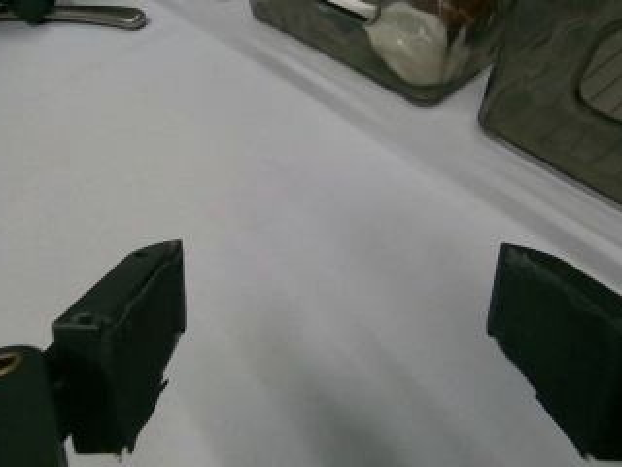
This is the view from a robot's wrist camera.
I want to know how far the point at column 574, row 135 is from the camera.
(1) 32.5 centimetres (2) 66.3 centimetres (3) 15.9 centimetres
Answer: 3
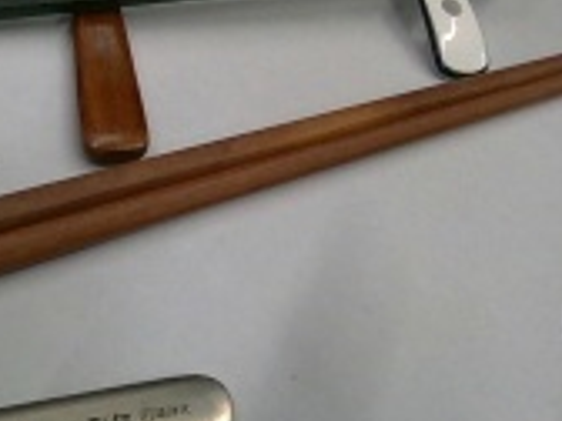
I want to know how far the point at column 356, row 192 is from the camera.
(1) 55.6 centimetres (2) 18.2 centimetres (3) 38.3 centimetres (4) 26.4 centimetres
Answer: 2
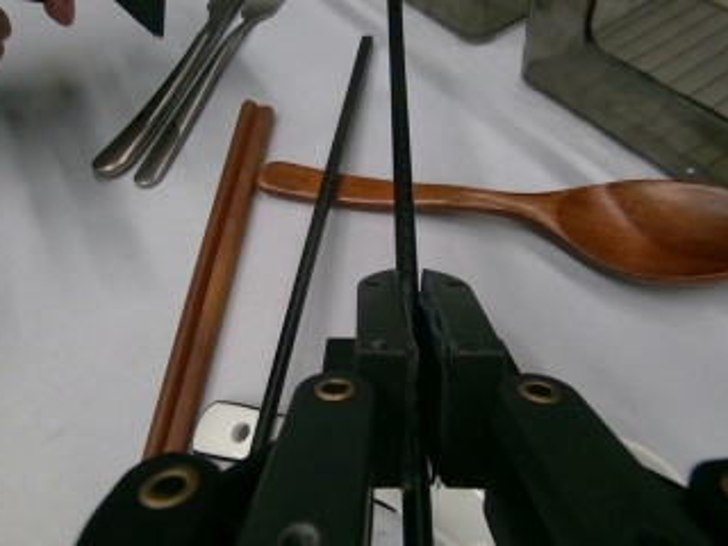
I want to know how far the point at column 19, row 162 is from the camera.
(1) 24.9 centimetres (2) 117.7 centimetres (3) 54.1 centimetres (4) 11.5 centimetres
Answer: 1
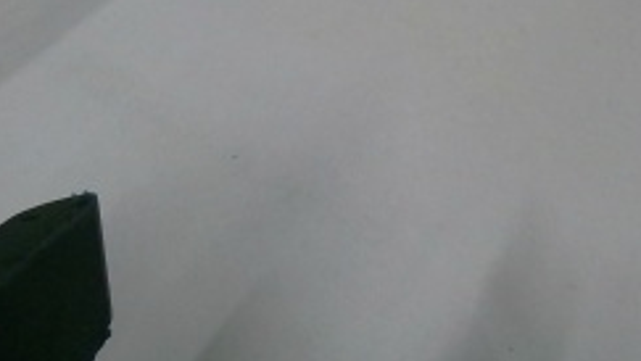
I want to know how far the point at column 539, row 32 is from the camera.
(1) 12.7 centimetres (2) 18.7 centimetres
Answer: 2
